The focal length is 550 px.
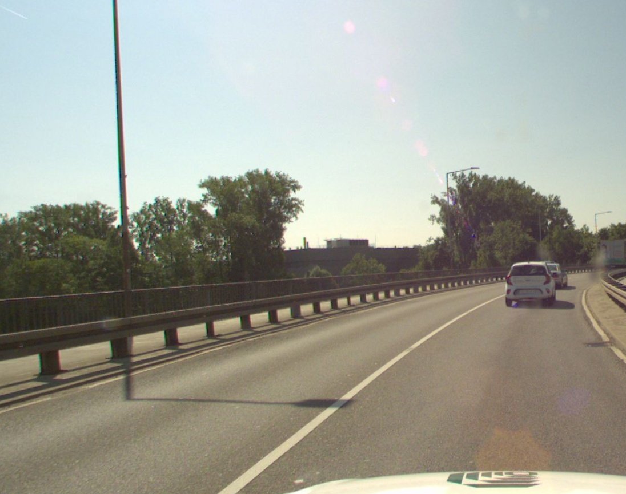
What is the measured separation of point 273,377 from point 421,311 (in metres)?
9.79

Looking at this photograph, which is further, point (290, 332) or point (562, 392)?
point (290, 332)

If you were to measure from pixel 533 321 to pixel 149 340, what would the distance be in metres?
8.50

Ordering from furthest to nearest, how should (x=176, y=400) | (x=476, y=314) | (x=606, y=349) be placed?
(x=476, y=314)
(x=606, y=349)
(x=176, y=400)

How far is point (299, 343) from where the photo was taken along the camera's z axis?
11.5m

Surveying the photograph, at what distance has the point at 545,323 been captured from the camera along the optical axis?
12387 mm

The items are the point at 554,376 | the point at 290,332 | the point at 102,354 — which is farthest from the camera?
the point at 290,332

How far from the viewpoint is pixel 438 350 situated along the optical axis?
9300mm

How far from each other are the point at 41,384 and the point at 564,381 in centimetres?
663

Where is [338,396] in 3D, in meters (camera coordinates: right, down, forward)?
(0.33, 1.72, 6.60)

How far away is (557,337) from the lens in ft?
32.7

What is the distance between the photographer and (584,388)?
5.89 metres

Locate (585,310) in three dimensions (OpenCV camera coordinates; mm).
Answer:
(7877, 1827, 14767)

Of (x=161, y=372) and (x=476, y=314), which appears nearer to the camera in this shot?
(x=161, y=372)

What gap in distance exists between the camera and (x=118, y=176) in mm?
15556

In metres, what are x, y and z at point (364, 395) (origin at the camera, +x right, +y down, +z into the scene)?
(0.62, 1.70, 6.50)

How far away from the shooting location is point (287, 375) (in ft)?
27.0

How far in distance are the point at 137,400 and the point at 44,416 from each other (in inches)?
33.8

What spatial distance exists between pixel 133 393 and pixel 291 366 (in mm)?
2123

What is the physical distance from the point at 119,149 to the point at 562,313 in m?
12.2

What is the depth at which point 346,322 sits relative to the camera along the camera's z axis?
50.0ft

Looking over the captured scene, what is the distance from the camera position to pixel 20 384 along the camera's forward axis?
8.52m
